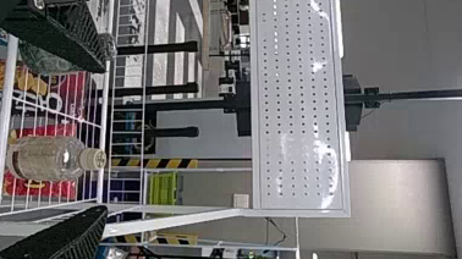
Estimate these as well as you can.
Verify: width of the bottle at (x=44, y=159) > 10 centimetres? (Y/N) N
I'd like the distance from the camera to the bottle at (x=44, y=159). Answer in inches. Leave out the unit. 13.8
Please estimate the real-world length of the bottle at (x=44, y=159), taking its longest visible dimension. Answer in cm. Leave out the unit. 13.4
